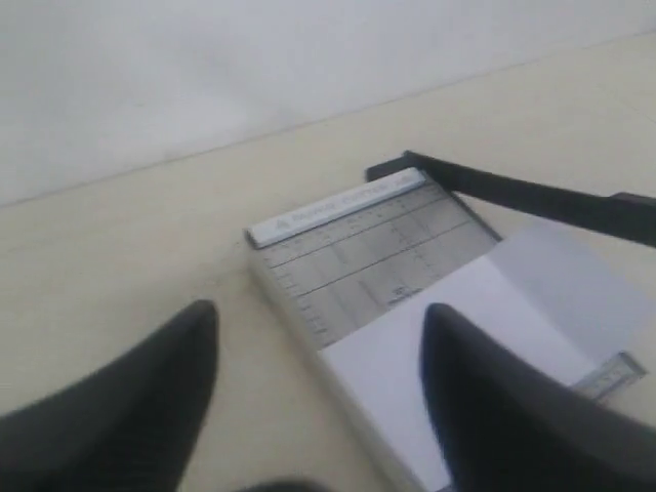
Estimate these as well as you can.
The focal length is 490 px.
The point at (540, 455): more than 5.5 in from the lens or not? no
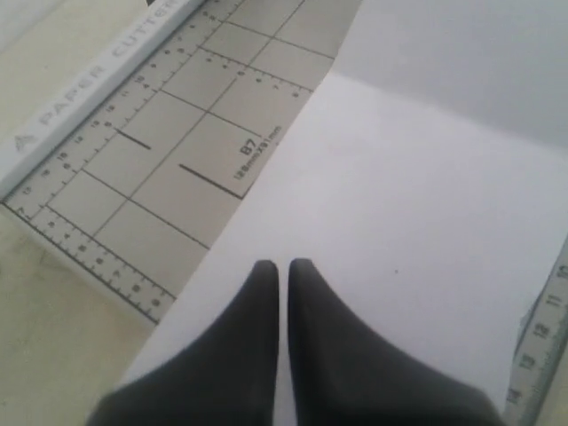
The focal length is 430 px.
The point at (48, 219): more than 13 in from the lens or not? no
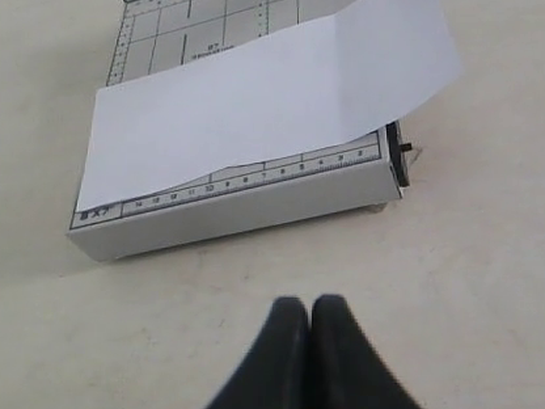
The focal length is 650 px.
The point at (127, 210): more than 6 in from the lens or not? yes
